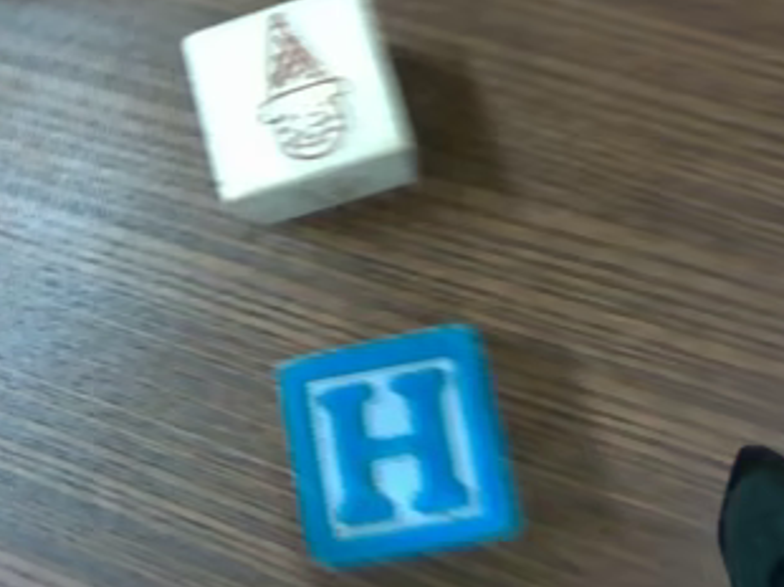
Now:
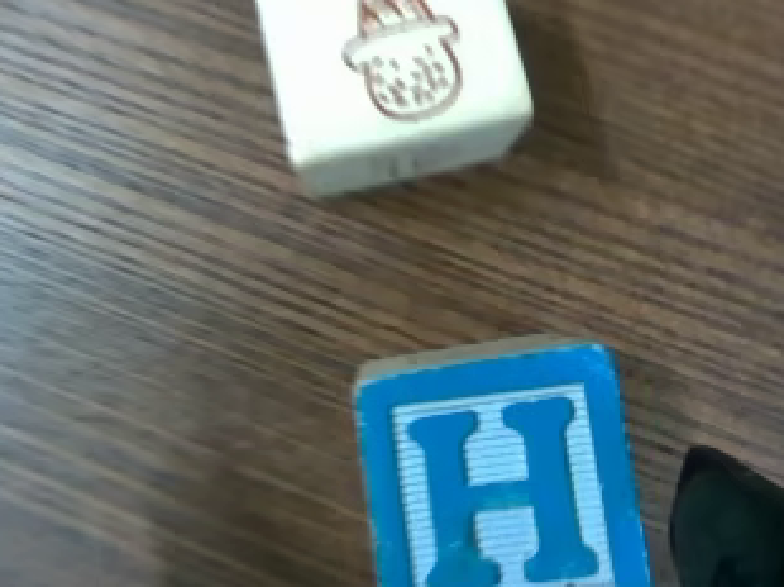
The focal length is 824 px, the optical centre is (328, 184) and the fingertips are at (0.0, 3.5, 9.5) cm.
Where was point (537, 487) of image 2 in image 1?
[418, 438]
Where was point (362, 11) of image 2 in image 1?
[270, 79]
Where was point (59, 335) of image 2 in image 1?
[72, 348]
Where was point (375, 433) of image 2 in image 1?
[292, 403]
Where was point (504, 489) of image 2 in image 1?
[393, 441]
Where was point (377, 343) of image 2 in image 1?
[324, 340]
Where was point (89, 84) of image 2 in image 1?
[87, 146]
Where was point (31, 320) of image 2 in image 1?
[50, 337]
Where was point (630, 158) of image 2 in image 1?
[525, 173]
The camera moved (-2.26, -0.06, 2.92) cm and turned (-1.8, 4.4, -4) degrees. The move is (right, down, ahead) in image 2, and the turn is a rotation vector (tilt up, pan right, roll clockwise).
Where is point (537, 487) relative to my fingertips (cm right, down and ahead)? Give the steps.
In image 1: (418, 438)
Lens distortion: small
Corrected for the turn = (418, 438) rotated by (1.8, -4.4, 4) degrees = (337, 412)
Shift in x = 337 − 537 = -200 px
Pixels from centre = 337 − 328 = 9 px
Depth = (focal length × move right − pixels from centre × move ahead) / shift = (824 × (-2.26) − 9 × 2.92) / (-200) = (-1862.24 − 26.28) / (-200) = -1888.52 / (-200) = 9.4 cm
Right of the camera = (x − centre x) × depth / focal length = (537 − 328) × 9.4 / 824 = 2.4 cm
Down from the camera = (y − centre y) × depth / focal length = (487 − 184) × 9.4 / 824 = 3.5 cm
From the fingertips = (right, down, depth) − fingertips = (2.4, 3.5, 9.4) − (0.0, 3.5, 9.5) = (2.4, 0.0, -0.1) cm
Between the fingers? maybe
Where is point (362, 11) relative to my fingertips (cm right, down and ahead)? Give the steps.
In image 1: (270, 79)
Lens distortion: small
Corrected for the turn = (270, 79) rotated by (1.8, -4.4, 4) degrees = (214, 46)
Shift in x = 214 − 362 = -148 px
Pixels from centre = 214 − 328 = -114 px
Depth = (focal length × move right − pixels from centre × move ahead) / shift = (824 × (-2.26) − (-114) × 2.92) / (-148) = (-1862.24 − (-332.88)) / (-148) = -1529.36 / (-148) = 10.3 cm
Right of the camera = (x − centre x) × depth / focal length = (362 − 328) × 10.3 / 824 = 0.4 cm
Down from the camera = (y − centre y) × depth / focal length = (11 − 184) × 10.3 / 824 = -2.2 cm
From the fingertips = (right, down, depth) − fingertips = (0.4, -2.2, 10.3) − (0.0, 3.5, 9.5) = (0.4, -5.7, 0.8) cm
Between the fingers? no
